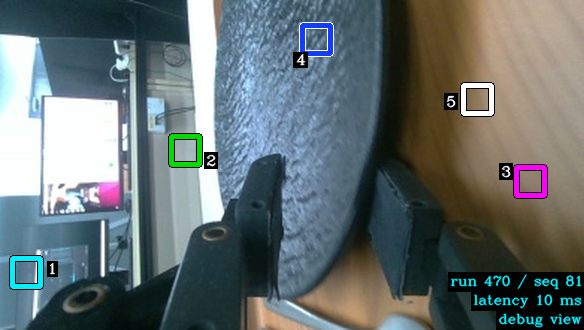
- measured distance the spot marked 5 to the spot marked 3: 25 mm
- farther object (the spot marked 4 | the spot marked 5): the spot marked 4
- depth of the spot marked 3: 74 mm
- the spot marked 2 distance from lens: 1562 mm
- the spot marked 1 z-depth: 1487 mm
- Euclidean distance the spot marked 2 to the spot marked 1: 917 mm
